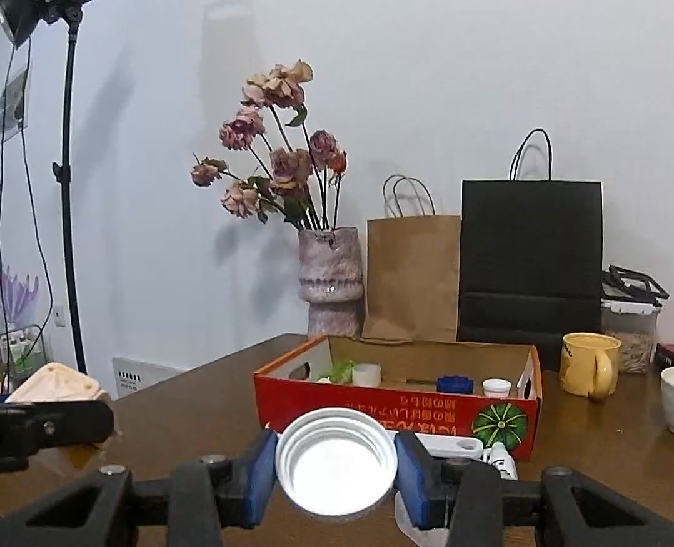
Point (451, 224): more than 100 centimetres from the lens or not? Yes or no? No.
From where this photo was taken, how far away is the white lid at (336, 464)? Roughly 12.9 centimetres.
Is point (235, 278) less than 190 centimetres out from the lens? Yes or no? Yes.
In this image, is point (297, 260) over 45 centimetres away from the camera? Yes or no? Yes.
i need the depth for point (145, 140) Roughly 131.6 centimetres.
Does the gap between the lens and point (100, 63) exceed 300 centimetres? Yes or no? No.
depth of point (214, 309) Roughly 124.3 centimetres.
